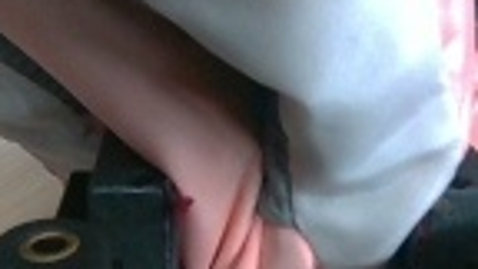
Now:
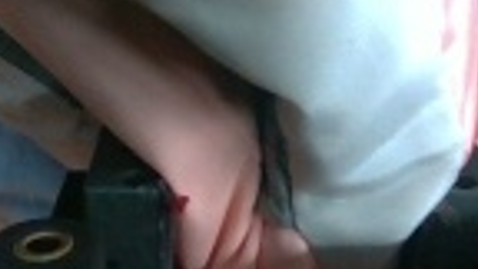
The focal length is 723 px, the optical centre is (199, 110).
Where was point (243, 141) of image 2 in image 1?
moved
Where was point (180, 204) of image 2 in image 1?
moved
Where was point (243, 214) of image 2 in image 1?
moved
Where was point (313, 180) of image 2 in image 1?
moved
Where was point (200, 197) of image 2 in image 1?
moved
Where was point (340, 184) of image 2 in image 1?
moved
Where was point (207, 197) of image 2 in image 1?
moved
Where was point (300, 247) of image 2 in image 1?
moved
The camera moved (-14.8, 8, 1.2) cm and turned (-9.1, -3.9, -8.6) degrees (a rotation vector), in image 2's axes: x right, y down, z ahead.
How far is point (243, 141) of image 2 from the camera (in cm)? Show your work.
Match in image 1: it moved, so can't triangulate
Depth by eye ≈ 8.4 cm
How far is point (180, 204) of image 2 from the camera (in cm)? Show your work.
Match in image 1: it moved, so can't triangulate
Depth by eye ≈ 8.4 cm
